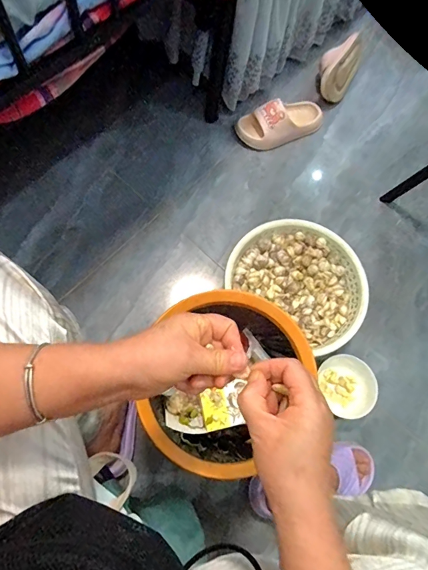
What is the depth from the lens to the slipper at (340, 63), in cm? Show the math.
Opposite edges: (358, 31), (323, 100)
Actual size across the view ~ 21.2 cm
Size in the image = sqrt((358 - 323)**2 + (100 - 31)**2) = 77 px
Focal length ~ 390 px
Depth = focal length * actual size / size in the image = 390 * 21.2 / 77 = 107.4 cm
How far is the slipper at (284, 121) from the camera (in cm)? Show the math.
Opposite edges: (238, 138), (319, 106)
Actual size across the view ~ 22.7 cm
Size in the image = sqrt((319 - 238)**2 + (138 - 106)**2) = 87 px
Depth = focal length * actual size / size in the image = 390 * 22.7 / 87 = 101.8 cm
